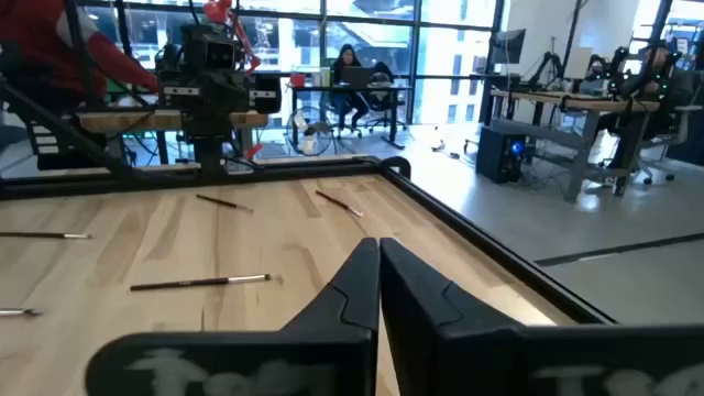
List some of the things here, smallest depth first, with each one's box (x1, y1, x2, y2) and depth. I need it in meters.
1. wooden desk: [0, 175, 571, 396], 0.541 m
2. wooden desk: [487, 89, 659, 202], 3.021 m
3. black office chair: [637, 73, 704, 185], 3.357 m
4. black computer tower: [476, 127, 526, 184], 3.361 m
5. black monitor: [491, 30, 526, 64], 3.825 m
6. black fan: [286, 107, 333, 156], 4.102 m
7. laptop: [341, 66, 373, 88], 4.336 m
8. black desk: [292, 85, 413, 150], 4.560 m
9. black office chair: [365, 70, 408, 133], 4.607 m

